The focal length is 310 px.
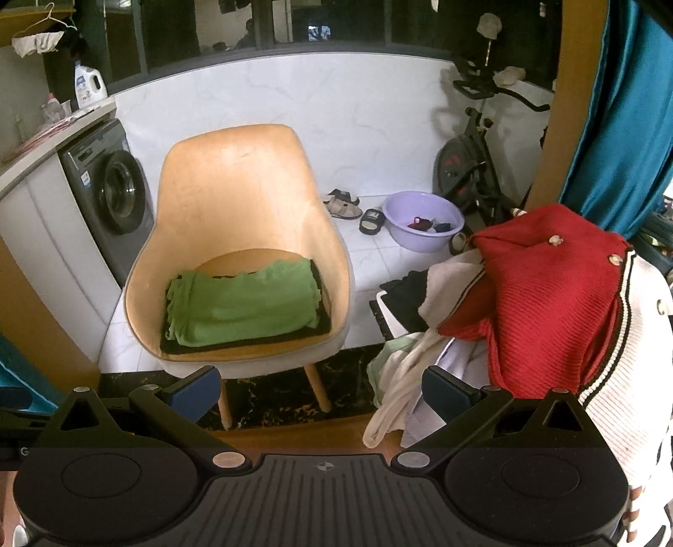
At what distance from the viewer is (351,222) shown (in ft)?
5.588

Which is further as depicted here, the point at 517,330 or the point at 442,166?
the point at 442,166

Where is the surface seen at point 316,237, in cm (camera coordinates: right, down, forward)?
(-0.8, -14.7, 79.5)

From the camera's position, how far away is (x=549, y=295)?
0.311 meters

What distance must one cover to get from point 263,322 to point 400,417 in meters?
0.365

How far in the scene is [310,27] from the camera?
1.279m

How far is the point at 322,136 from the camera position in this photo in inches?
63.67

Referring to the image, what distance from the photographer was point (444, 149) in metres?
1.585

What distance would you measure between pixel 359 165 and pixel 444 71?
31.03 inches

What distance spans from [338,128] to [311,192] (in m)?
1.010

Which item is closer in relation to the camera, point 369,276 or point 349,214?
point 369,276

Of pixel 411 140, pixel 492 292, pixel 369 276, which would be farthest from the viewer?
pixel 411 140

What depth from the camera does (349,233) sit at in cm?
165.4

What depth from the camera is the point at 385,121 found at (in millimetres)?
1584

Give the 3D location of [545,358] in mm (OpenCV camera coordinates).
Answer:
(260, 72, 296)

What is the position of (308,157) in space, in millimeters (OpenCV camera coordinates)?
(-65, -785, 1692)

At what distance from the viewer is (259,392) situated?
3.578 feet

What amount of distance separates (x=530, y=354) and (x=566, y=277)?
0.377 feet

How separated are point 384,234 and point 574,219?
1.219m

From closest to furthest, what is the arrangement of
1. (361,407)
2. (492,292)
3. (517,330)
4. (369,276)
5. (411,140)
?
1. (517,330)
2. (492,292)
3. (361,407)
4. (369,276)
5. (411,140)

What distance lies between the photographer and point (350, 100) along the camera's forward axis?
148.9 centimetres

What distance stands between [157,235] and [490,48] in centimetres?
193.9
